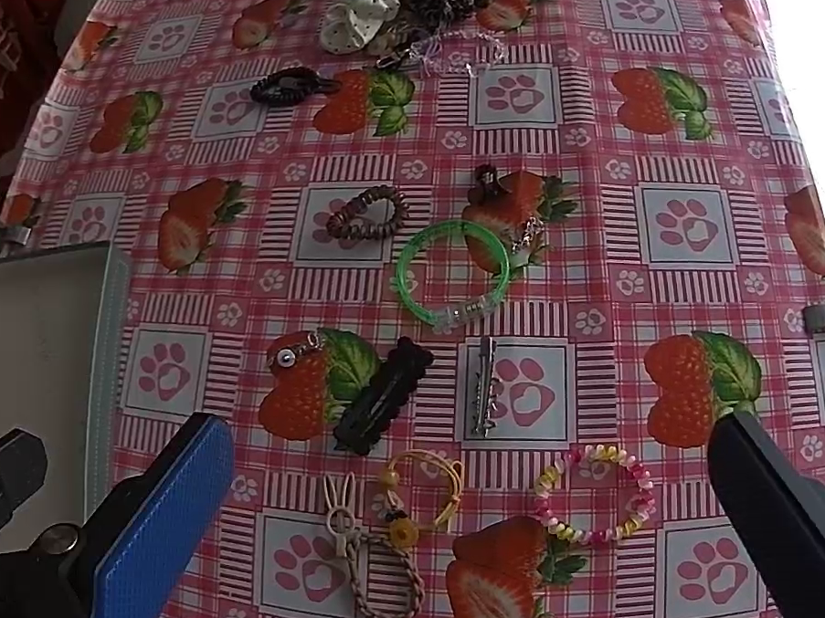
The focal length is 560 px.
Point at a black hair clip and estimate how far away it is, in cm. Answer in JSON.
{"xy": [369, 416], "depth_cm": 34.5}
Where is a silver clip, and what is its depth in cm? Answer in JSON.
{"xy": [820, 318], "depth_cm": 35.6}
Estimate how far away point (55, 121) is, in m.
0.49
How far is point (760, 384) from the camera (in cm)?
34.1
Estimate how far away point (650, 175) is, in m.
0.42
